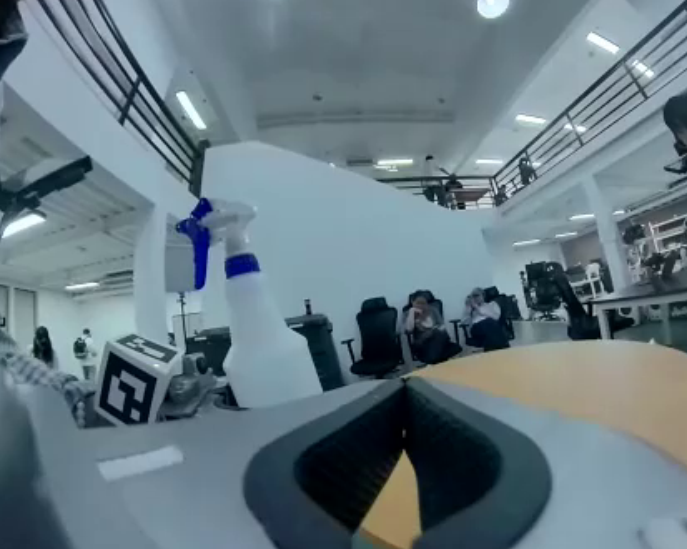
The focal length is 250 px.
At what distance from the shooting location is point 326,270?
270.6 cm

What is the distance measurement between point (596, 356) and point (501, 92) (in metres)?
4.82

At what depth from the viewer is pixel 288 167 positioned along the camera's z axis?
2905 mm

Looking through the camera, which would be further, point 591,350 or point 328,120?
point 328,120

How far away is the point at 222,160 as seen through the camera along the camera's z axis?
2892 millimetres

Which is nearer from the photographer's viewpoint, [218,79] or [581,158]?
[581,158]

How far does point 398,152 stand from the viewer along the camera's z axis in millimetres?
5575

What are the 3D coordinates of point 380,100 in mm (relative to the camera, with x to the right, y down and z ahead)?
(548, -3361, 4241)

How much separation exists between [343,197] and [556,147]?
360.8cm

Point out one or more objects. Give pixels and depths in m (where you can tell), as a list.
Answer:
- tabletop [594, 398]: 0.298 m
- bottle [255, 323]

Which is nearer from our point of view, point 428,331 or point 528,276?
point 428,331

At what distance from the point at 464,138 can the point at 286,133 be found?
3.93 metres

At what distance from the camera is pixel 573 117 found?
2.17 meters

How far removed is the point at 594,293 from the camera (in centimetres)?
319.4

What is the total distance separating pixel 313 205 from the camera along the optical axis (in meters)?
2.84

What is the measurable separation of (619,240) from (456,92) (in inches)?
156.90

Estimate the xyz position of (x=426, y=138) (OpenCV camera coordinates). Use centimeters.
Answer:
(177.7, -313.6, 507.2)

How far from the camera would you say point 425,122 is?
4.59 metres
